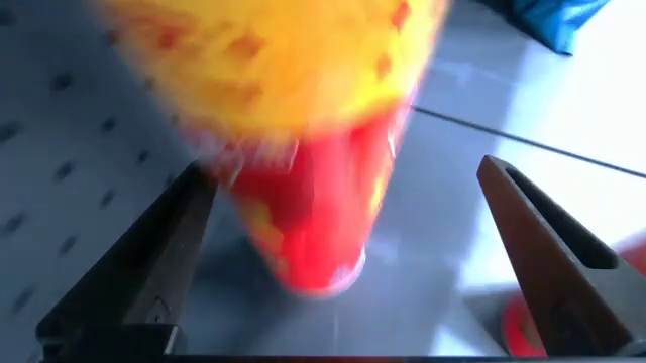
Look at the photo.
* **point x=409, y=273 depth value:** 20.9 centimetres
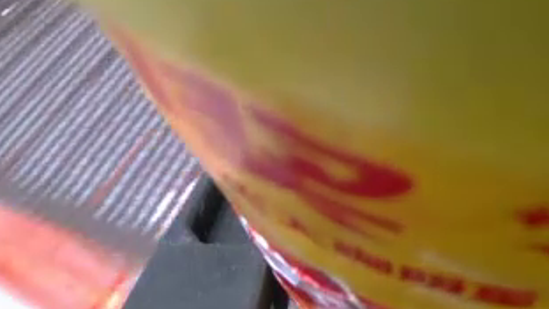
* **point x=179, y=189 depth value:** 49.3 centimetres
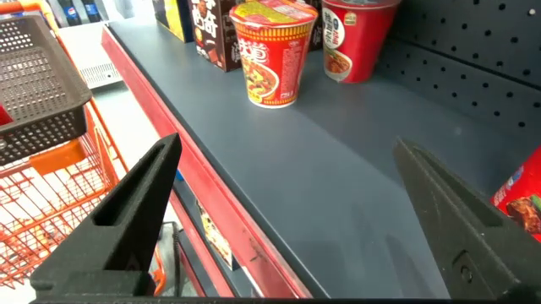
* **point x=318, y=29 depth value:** 46.1 centimetres
